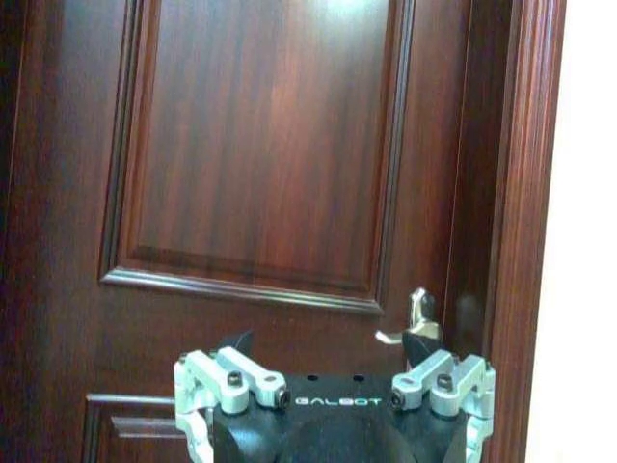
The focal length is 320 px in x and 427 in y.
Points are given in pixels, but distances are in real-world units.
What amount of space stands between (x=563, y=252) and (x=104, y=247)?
71.8 cm

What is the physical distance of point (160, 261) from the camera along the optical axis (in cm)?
46.8

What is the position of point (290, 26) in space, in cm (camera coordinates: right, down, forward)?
(-3.5, -25.5, 50.7)

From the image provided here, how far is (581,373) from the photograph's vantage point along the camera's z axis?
0.518m

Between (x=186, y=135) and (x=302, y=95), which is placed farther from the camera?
(x=302, y=95)

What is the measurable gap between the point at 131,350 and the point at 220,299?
13.8cm

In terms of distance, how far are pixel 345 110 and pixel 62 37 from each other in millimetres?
422

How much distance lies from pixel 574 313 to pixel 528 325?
0.122m

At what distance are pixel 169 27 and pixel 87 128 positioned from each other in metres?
0.163

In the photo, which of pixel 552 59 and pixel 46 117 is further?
pixel 552 59

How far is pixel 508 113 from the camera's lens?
0.479 m

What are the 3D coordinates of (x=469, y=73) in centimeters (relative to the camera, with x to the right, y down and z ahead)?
(28.5, -22.0, 56.2)

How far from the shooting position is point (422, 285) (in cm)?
56.1

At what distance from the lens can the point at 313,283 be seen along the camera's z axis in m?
0.519

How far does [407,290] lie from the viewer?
55.5 centimetres

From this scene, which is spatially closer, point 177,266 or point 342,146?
point 177,266

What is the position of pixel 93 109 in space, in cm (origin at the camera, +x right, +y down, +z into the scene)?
(-31.5, -13.6, 44.5)

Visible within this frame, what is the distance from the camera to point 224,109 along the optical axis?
1.592ft

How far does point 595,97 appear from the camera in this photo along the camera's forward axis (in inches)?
20.37

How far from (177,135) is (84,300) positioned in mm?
223

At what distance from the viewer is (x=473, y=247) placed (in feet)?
1.688
